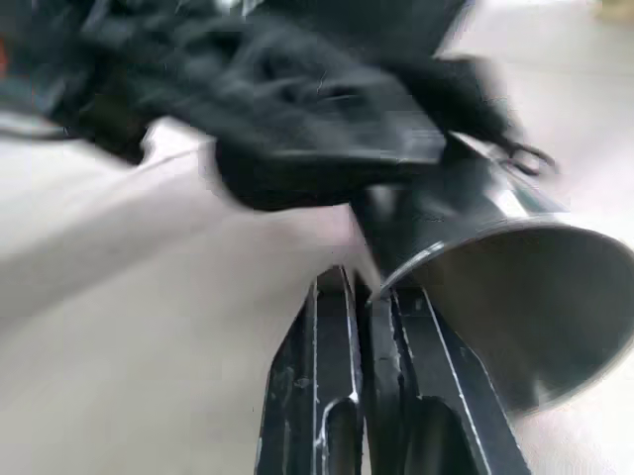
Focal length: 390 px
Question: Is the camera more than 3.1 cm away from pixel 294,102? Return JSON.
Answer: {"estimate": true}

